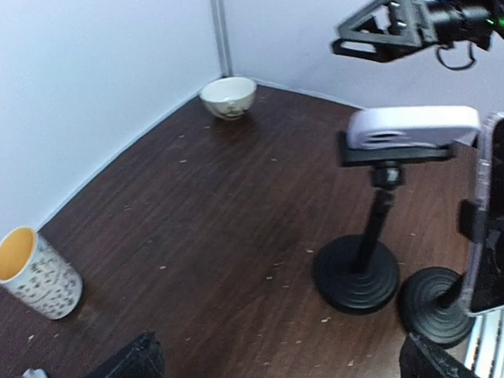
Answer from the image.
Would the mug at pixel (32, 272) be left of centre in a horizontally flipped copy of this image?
No.
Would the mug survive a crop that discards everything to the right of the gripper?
Yes.
